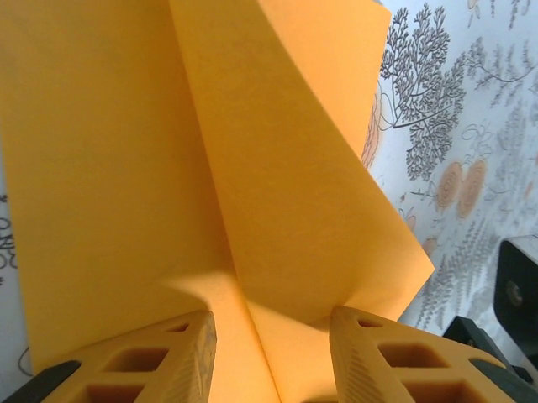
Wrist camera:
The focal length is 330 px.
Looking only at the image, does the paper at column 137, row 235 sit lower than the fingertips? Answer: no
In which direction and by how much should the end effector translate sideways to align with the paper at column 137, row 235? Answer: 3.0cm to the left
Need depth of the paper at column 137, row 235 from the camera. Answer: 7.2cm
